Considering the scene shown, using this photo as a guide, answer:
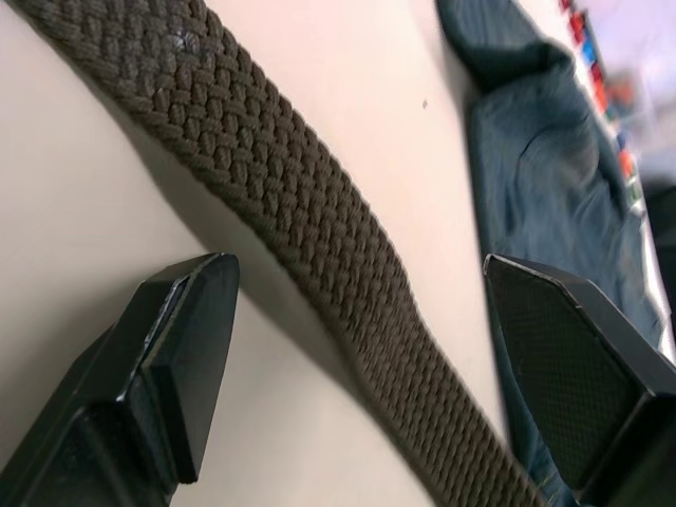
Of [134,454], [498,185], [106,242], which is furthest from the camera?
[498,185]

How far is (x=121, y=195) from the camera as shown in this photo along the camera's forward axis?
0.087 m

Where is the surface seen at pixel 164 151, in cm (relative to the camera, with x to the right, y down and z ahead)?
(-3.9, -2.3, 9.3)

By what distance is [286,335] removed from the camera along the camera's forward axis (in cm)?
10.8

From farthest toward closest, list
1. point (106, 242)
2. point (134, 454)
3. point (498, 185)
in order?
point (498, 185) > point (106, 242) > point (134, 454)

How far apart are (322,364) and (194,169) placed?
0.061 metres

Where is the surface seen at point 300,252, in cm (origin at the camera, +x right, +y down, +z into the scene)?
(-0.9, 0.0, 10.4)

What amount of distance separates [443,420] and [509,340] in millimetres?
58

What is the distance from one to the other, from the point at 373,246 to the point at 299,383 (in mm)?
42

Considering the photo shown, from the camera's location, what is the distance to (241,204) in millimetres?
97

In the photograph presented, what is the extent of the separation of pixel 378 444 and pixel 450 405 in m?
0.030

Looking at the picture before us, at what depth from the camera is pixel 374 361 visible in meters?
0.121

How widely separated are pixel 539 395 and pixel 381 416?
0.190 ft

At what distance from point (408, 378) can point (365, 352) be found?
0.021 metres

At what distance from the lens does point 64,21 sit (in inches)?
3.11

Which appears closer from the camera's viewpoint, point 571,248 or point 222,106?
point 222,106

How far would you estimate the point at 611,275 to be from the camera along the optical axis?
0.362 m

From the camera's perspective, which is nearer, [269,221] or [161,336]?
[161,336]

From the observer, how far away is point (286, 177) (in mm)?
101

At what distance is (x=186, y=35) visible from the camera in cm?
9.1

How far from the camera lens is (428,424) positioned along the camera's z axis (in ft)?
0.439

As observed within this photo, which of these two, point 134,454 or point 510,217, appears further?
point 510,217

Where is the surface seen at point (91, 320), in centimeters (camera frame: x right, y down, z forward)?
(-4.7, 1.3, 7.9)
